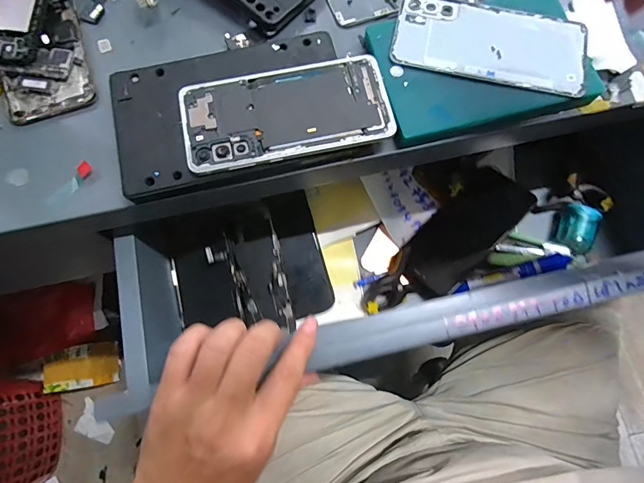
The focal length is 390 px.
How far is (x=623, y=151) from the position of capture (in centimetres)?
41.2

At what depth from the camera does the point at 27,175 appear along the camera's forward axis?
0.970 ft

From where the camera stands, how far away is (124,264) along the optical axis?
1.072ft

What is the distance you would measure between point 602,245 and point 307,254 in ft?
1.137

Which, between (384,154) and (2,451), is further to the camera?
(2,451)

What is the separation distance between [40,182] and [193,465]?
235 millimetres

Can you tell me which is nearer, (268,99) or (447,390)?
(268,99)

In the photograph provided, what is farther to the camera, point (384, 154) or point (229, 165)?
point (384, 154)

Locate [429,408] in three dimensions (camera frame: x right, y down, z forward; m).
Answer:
(0.137, 0.214, 0.494)

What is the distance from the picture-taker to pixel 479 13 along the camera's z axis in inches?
12.55

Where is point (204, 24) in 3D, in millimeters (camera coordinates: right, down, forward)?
(-102, -188, 334)

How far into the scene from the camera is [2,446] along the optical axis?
69.6 cm

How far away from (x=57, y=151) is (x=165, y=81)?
0.101m

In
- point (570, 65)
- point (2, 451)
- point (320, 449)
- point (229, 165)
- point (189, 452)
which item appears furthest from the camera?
point (2, 451)

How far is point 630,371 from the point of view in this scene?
0.941 m

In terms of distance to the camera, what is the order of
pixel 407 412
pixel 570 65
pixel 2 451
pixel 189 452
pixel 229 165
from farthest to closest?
pixel 2 451
pixel 407 412
pixel 570 65
pixel 229 165
pixel 189 452

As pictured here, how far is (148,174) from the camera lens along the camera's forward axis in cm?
28.0

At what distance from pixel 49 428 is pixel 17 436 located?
0.127 meters

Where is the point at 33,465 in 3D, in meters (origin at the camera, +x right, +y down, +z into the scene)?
(-0.593, 0.462, 0.793)

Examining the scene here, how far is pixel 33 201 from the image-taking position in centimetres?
28.8

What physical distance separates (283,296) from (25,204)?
0.233 meters

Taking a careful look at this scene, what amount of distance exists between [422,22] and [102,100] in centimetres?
26.8

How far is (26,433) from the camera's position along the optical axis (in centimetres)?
76.8
